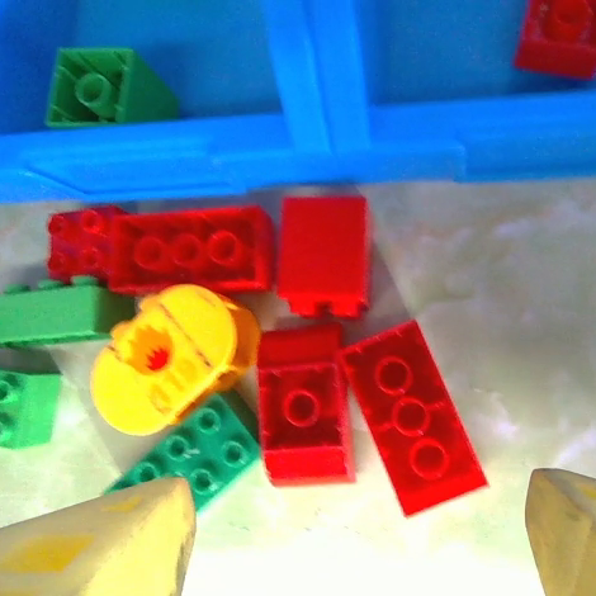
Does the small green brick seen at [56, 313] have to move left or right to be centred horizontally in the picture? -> Right.
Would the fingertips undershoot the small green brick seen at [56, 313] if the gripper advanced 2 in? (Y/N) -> Y.
